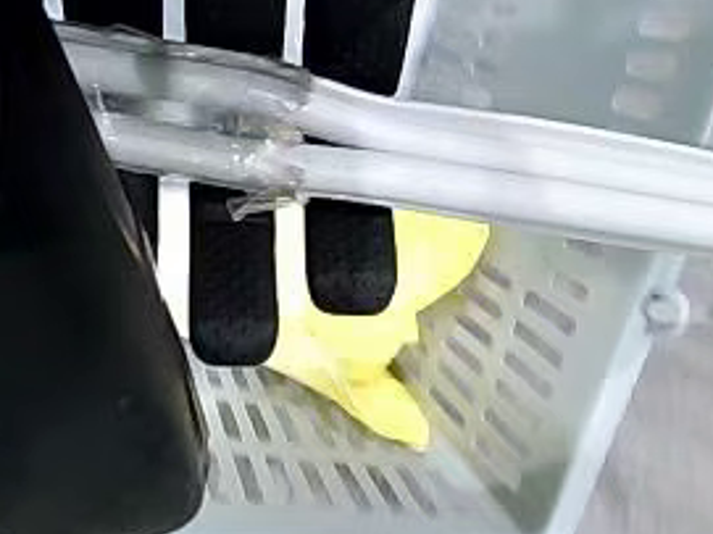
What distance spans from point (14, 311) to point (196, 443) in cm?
4.7

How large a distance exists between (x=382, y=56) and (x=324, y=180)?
30 mm

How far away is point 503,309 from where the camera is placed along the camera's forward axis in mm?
393

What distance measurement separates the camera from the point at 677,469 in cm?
70.2

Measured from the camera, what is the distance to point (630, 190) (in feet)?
0.463

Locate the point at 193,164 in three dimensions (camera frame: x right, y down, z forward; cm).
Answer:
(-2.1, -1.3, 9.9)

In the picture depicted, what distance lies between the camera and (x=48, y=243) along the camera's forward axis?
0.207 feet

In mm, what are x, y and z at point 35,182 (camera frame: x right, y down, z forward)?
(-26, -7, 60)

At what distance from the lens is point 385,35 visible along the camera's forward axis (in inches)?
4.92

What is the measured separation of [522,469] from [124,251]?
13.10 inches

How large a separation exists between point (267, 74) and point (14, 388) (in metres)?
0.050

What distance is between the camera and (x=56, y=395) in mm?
74

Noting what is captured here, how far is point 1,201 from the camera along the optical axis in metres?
0.057

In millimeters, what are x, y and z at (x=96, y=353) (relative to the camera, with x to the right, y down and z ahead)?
(-25, 8, 74)

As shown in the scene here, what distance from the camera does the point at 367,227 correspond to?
0.137 m

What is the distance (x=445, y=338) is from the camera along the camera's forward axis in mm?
415
